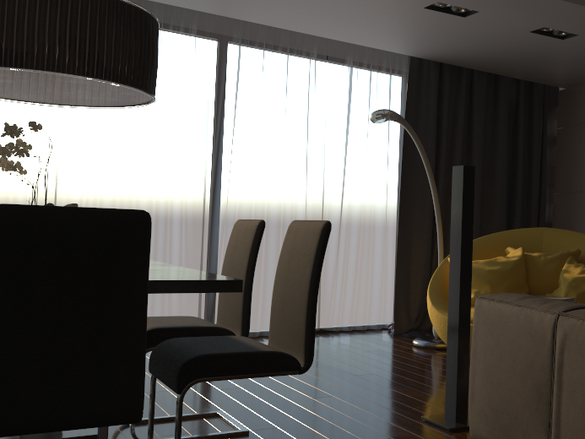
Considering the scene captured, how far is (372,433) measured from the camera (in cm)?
344

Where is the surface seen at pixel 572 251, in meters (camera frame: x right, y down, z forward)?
(2.09, 0.24, 5.33)

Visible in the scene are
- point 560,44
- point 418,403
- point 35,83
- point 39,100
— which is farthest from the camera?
point 560,44

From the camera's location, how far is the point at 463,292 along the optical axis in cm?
357

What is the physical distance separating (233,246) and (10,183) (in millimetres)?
2454

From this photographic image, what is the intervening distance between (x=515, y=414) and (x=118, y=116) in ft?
13.1

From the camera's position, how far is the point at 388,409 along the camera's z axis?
3.88m

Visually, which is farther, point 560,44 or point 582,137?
point 582,137

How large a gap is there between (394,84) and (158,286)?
5.14 m

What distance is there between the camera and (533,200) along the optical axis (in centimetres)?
741

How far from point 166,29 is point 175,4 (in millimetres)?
550

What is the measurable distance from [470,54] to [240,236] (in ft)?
11.6

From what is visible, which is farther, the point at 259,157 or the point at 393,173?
the point at 393,173

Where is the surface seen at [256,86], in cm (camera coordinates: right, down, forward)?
(-30, -112, 633)

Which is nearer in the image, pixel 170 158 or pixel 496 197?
pixel 170 158

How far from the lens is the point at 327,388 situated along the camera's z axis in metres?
4.40

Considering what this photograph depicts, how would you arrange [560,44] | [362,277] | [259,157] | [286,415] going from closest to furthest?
1. [286,415]
2. [560,44]
3. [259,157]
4. [362,277]

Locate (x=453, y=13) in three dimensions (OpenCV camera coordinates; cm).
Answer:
(115, -148, 518)

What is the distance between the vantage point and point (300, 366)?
9.09 feet

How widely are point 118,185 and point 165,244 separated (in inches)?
22.5

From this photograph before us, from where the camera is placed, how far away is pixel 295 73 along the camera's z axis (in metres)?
6.53

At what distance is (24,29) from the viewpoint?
2.58m

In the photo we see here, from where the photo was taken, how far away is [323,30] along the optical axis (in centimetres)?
589
